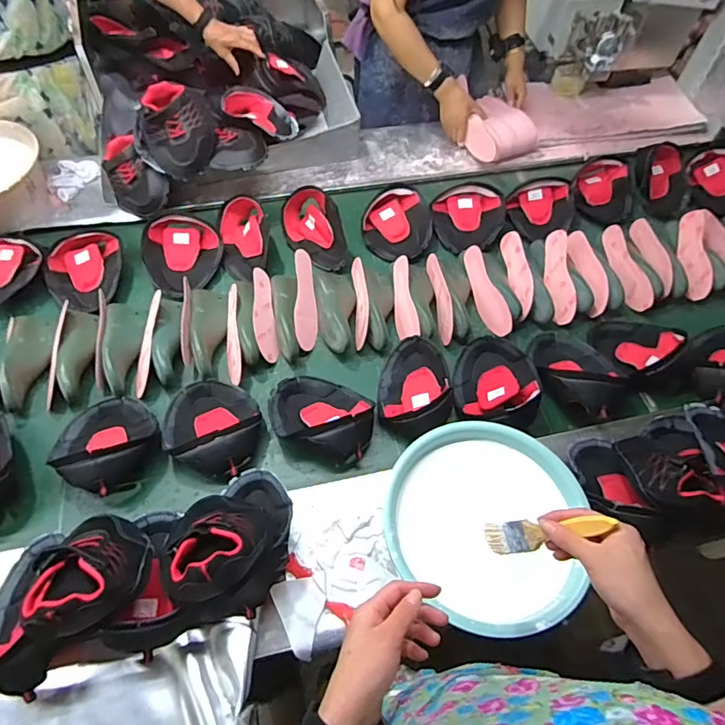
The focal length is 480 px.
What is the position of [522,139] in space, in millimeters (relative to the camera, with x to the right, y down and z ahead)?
(422, -589, 1265)

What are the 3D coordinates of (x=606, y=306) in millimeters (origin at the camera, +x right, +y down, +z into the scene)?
(551, -127, 1082)

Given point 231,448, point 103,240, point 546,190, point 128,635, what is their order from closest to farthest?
point 128,635 < point 231,448 < point 103,240 < point 546,190

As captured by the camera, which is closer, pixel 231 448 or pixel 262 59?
pixel 231 448

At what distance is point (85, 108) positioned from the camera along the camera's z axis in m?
1.248

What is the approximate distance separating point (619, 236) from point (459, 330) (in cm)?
48.2

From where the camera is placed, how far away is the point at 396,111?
1387mm

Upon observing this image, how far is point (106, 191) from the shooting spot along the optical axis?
117.7cm

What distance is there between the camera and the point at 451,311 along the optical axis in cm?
101.5

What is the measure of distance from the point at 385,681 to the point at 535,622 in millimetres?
331

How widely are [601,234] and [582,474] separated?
64.6 cm

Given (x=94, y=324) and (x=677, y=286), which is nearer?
(x=94, y=324)

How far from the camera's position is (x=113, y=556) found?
65.2cm

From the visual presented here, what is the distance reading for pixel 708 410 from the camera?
81.8 cm

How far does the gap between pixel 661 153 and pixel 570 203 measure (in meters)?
0.316

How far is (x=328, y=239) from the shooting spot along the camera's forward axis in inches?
45.37

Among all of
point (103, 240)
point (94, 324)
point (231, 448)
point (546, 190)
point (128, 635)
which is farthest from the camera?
point (546, 190)

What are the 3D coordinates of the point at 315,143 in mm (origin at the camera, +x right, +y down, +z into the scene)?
(-121, -565, 1234)

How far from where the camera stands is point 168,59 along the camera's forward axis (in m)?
1.339

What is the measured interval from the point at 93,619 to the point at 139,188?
913 millimetres

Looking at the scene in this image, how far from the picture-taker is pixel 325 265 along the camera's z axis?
1.142m

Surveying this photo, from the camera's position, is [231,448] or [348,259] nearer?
[231,448]

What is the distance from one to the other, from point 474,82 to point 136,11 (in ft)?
3.298
